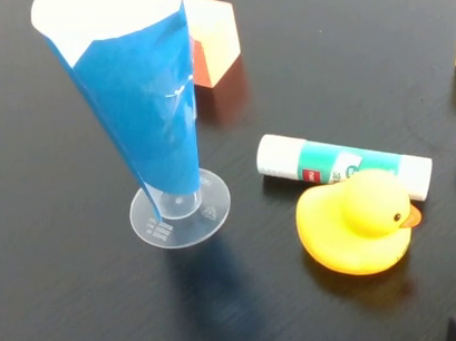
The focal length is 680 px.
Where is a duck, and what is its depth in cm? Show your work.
Location: (355, 221)
Endpoints: (304, 244), (414, 206)
Size in the image = √((414 − 304)² + (244 − 206)²) = 116 px
Physical size ≈ 5.2 cm
Depth = focal length × physical size / size in the image = 680 × 5.2 / 116 = 30.5 cm
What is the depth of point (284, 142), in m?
0.342
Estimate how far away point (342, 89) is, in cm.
39.1
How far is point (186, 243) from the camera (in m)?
0.330
